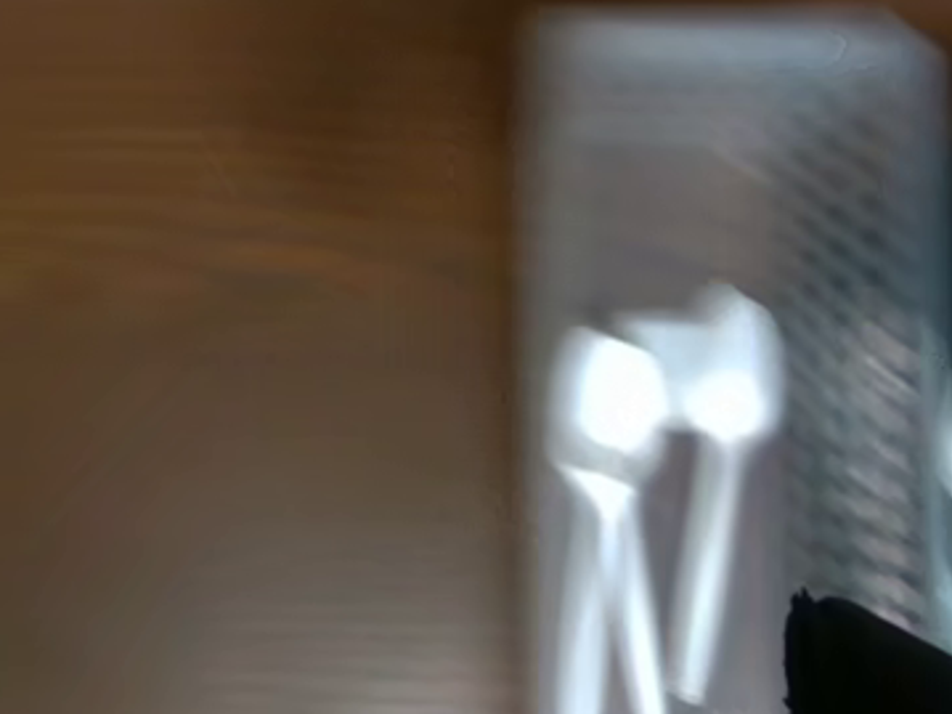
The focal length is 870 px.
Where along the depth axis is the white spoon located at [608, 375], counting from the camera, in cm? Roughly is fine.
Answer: Roughly 37 cm
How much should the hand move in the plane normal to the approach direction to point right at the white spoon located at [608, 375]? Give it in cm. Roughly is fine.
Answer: Right 10 cm and down 11 cm
